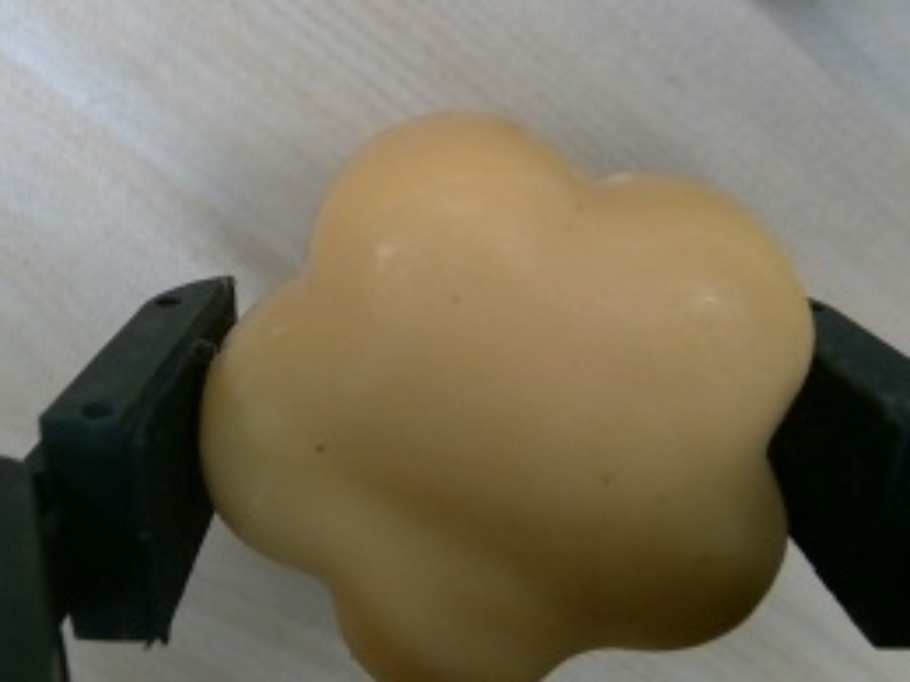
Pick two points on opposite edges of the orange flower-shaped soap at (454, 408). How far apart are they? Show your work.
True span ≈ 5.6 cm
Edges: (233, 336), (785, 517)
Span in the image = √((785 - 233)² + (517 - 336)²) = 581 px
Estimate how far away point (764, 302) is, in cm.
6.7
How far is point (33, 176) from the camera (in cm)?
12.4
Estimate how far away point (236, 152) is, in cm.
12.4
